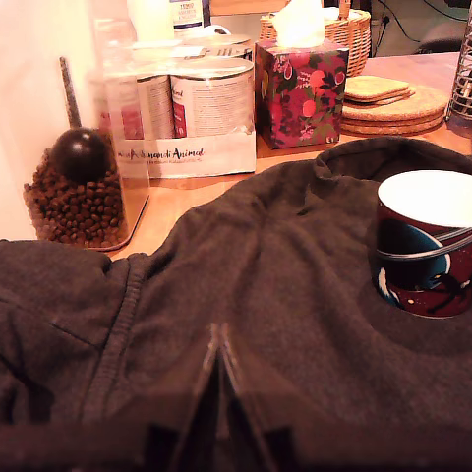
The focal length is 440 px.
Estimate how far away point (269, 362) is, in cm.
28.5
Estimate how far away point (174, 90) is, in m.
0.548
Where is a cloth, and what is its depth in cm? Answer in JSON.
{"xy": [276, 256], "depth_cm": 38.2}
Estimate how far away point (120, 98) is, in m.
0.456
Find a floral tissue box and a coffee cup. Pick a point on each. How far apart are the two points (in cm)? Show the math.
Floral tissue box: pixel (298, 90), depth ≈ 61.1 cm
Coffee cup: pixel (439, 247), depth ≈ 29.2 cm
Gap in the image plane ≈ 21.1 cm
Depth gap = 61.1 − 29.2 = 31.9 cm
Total distance = √(gap in the image plane² + depth gap²) = √(21.1² + 31.9²) = 38.2 cm
